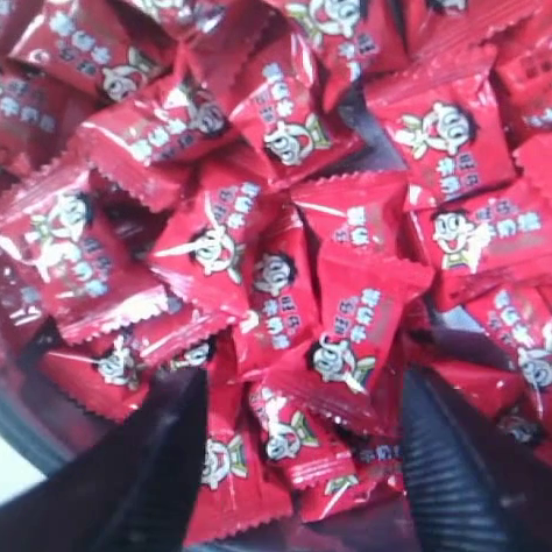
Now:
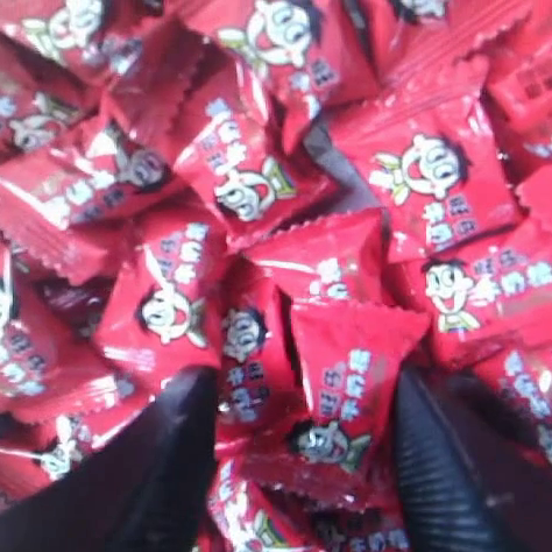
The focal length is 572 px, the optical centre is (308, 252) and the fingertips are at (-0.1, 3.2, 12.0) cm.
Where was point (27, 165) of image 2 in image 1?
[117, 114]
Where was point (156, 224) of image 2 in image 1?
[217, 174]
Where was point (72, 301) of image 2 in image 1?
[131, 230]
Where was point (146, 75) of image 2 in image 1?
[220, 37]
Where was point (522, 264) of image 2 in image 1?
[514, 213]
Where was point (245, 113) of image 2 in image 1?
[293, 76]
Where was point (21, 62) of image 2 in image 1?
[119, 20]
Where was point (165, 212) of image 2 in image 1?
[226, 167]
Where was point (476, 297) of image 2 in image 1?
[476, 238]
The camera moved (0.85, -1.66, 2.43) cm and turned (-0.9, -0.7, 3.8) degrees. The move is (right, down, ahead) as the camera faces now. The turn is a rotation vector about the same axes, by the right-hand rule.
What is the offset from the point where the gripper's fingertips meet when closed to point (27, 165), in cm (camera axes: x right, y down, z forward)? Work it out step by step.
In image 1: (117, 114)
Lens distortion: small
Without the rotation = (117, 114) rotated by (0.9, 0.7, -3.8) degrees = (115, 118)
Disparity in x = 115 - 27 = 88 px
Pixels from centre = 115 - 308 = -193 px
Depth = (focal length × move right - pixels from centre × move ahead) / disparity = (572 × 0.85 - (-193) × 2.43) / 88 = (486.2 - (-468.99)) / 88 = 955.19 / 88 = 10.9 cm
Right of the camera = (x - centre x) × depth / focal length = (27 - 308) × 10.9 / 572 = -5.4 cm
Down from the camera = (y - centre y) × depth / focal length = (165 - 252) × 10.9 / 572 = -1.7 cm
From the fingertips = (right, down, depth) - fingertips = (-5.4, -1.7, 10.9) - (-0.1, 3.2, 12.0) = (-5.3, -4.9, -1.1) cm
Between the fingers? no
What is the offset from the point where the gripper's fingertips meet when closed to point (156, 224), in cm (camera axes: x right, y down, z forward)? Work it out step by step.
In image 1: (217, 174)
Lens distortion: small
Without the rotation = (217, 174) rotated by (0.9, 0.7, -3.8) degrees = (219, 171)
Disparity in x = 219 - 156 = 63 px
Pixels from centre = 219 - 308 = -89 px
Depth = (focal length × move right - pixels from centre × move ahead) / disparity = (572 × 0.85 - (-89) × 2.43) / 63 = (486.2 - (-216.27)) / 63 = 702.47 / 63 = 11.2 cm
Right of the camera = (x - centre x) × depth / focal length = (156 - 308) × 11.2 / 572 = -3.0 cm
Down from the camera = (y - centre y) × depth / focal length = (224 - 252) × 11.2 / 572 = -0.5 cm
From the fingertips = (right, down, depth) - fingertips = (-3.0, -0.5, 11.2) - (-0.1, 3.2, 12.0) = (-2.9, -3.7, -0.8) cm
Between the fingers? no
